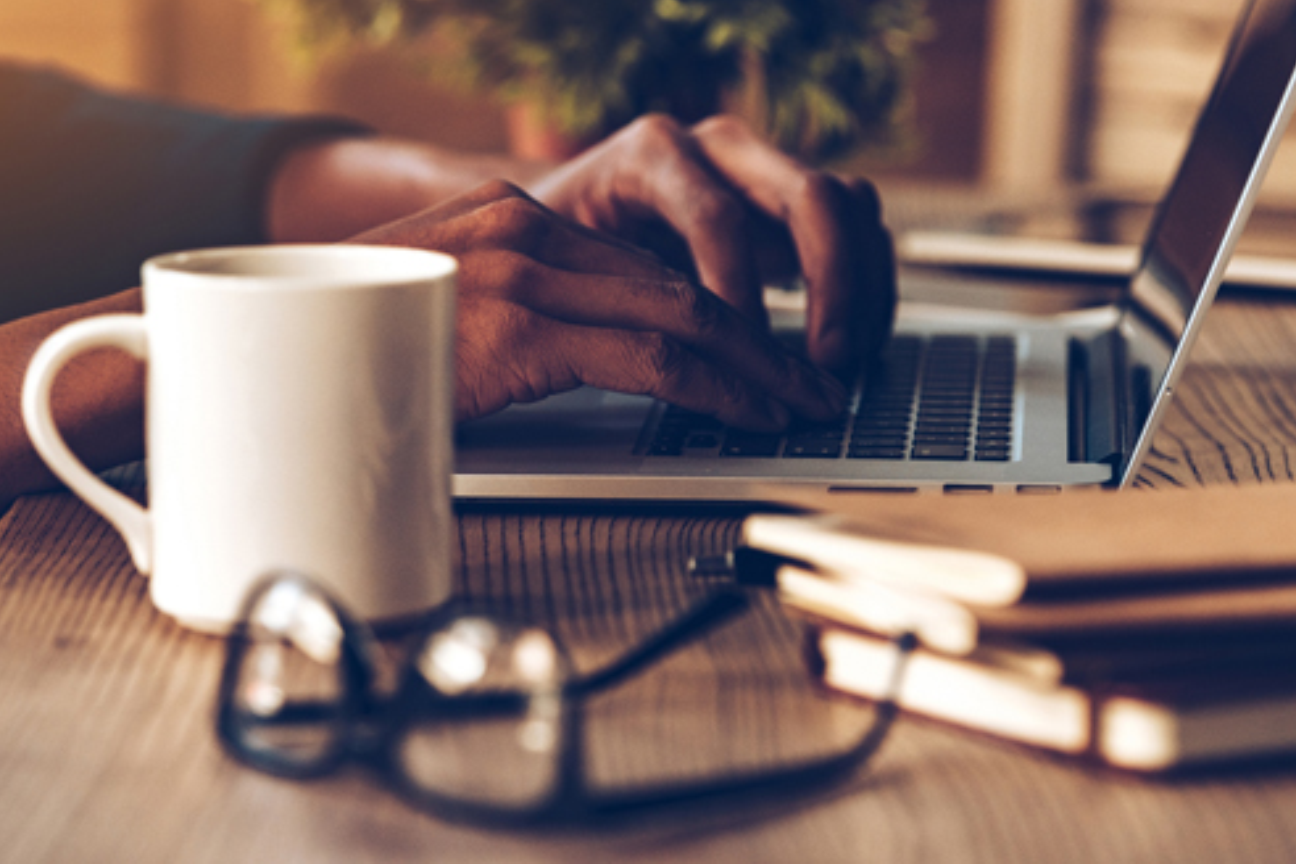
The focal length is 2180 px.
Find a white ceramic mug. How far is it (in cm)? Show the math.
Position in the image: (277, 425)
Edges: (30, 430), (446, 420)
Size in pixels = sqrt((446 - 30)**2 + (430 - 420)**2) = 416 px
Actual size ~ 10.6 cm
Depth = focal length * actual size / size in pixels = 2180 * 10.6 / 416 = 55.5 cm
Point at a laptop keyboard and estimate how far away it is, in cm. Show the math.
Position in the image: (883, 409)
Edges: (649, 451), (1012, 388)
Size in pixels = sqrt((1012 - 649)**2 + (451 - 388)**2) = 368 px
Actual size ~ 13.1 cm
Depth = focal length * actual size / size in pixels = 2180 * 13.1 / 368 = 77.6 cm
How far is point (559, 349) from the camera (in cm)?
67.6
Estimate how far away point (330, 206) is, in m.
1.104
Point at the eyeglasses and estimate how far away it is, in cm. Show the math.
Position in the image: (464, 712)
Edges: (222, 680), (870, 754)
Size in pixels = sqrt((870 - 222)**2 + (754 - 680)**2) = 652 px
Actual size ~ 15.4 cm
Depth = focal length * actual size / size in pixels = 2180 * 15.4 / 652 = 51.5 cm
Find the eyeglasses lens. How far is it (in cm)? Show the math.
Position in the image: (488, 715)
Edges: (483, 804), (493, 622)
Size in pixels = sqrt((493 - 483)**2 + (804 - 622)**2) = 182 px
Actual size ~ 4.3 cm
Depth = focal length * actual size / size in pixels = 2180 * 4.3 / 182 = 51.5 cm
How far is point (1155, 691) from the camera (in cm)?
51.0
